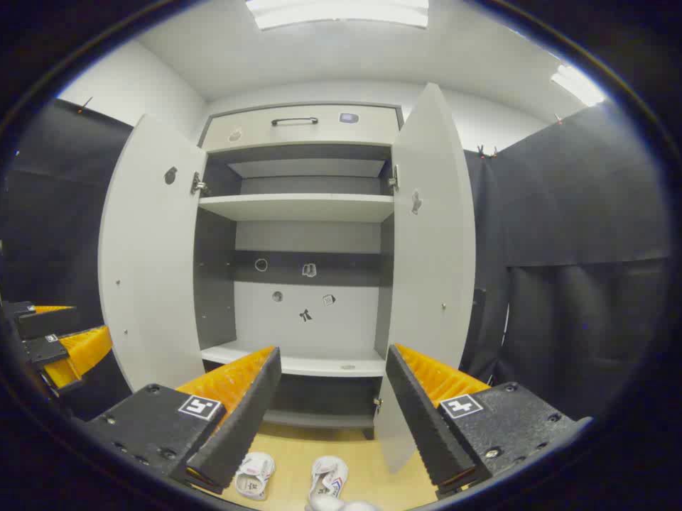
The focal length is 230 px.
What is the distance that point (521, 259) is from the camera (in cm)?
88.6

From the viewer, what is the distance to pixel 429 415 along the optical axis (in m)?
0.064

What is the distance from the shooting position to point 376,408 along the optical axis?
44.4 cm

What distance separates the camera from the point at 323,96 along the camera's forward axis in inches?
43.70

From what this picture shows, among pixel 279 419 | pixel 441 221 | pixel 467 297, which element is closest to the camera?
pixel 467 297

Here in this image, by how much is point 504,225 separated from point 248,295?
130.2cm

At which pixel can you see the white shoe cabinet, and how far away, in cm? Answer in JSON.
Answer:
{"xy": [298, 206], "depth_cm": 55.1}

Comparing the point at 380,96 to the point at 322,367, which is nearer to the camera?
the point at 322,367

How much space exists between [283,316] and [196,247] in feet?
1.264

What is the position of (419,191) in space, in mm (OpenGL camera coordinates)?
(130, 120, -344)

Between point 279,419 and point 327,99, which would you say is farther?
point 327,99

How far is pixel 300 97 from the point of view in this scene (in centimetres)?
110.7

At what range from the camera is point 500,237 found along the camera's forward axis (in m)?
1.015

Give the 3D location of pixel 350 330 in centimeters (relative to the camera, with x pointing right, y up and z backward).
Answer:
(3.4, -28.2, -71.6)

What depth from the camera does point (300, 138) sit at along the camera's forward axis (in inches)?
19.15

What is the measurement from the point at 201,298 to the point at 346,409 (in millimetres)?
545

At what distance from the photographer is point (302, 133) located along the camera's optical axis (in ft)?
1.597

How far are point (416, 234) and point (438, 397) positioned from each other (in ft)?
1.027
